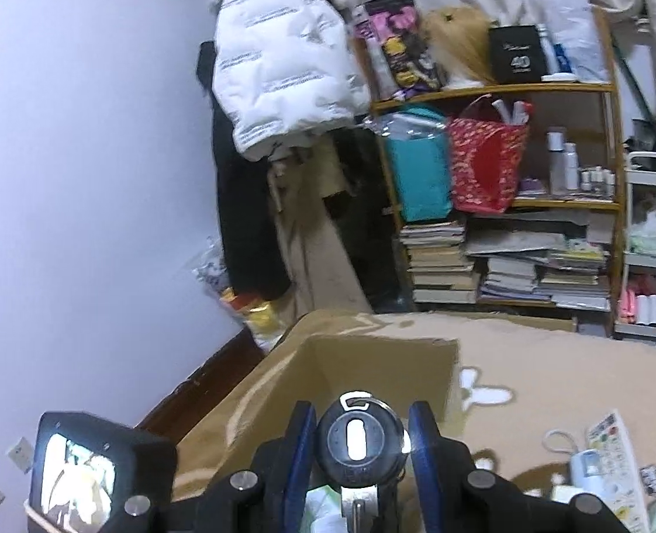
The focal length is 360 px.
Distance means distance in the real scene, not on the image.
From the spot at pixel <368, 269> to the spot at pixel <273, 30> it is 32.3 inches.
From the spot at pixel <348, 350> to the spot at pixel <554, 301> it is 35.5 inches.
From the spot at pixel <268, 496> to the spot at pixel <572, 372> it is 15.7 inches.
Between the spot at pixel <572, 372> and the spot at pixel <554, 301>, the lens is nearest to the spot at pixel <572, 372>.
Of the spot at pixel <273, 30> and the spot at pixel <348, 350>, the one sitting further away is the spot at pixel <273, 30>.
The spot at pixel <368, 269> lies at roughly 48.6 inches from the camera.
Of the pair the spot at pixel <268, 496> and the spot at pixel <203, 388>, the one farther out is the spot at pixel <203, 388>.
